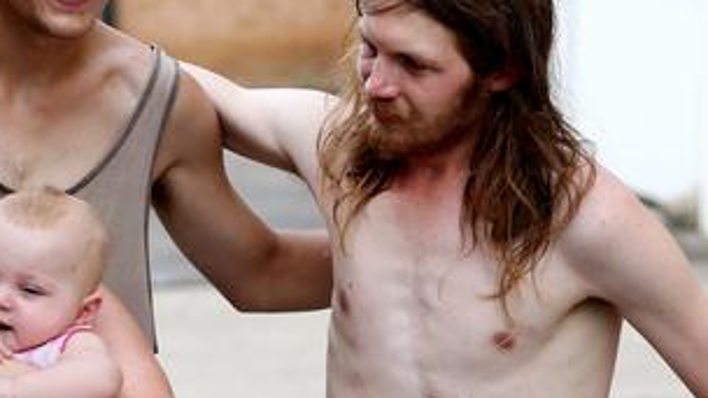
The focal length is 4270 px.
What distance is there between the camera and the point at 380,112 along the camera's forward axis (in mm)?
4983

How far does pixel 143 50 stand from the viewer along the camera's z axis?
5.62 meters

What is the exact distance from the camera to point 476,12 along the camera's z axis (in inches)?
193

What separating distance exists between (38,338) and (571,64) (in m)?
14.7

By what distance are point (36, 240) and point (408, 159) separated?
22.6 inches

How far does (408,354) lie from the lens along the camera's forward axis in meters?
5.13

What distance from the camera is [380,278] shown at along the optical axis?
17.0ft

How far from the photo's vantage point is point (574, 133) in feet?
16.8

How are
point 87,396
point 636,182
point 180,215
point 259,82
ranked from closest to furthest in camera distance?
point 87,396
point 180,215
point 636,182
point 259,82

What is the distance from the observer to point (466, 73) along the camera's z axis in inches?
195

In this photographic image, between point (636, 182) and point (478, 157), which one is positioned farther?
point (636, 182)

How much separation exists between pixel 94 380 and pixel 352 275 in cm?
62

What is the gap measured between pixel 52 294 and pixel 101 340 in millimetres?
89

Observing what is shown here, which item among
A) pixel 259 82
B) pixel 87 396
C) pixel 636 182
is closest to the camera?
pixel 87 396

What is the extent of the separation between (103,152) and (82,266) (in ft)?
2.19

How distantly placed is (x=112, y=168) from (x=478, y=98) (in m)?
0.66

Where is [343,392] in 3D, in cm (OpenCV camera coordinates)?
(-1, 24, 525)

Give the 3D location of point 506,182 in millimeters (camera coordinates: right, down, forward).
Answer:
(178, -19, 4980)

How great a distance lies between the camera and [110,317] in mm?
4948

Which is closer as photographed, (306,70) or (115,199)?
(115,199)

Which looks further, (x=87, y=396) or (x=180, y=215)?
(x=180, y=215)

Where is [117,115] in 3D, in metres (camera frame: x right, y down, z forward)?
(-0.31, -0.11, 5.52)

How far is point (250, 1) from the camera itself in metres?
24.8
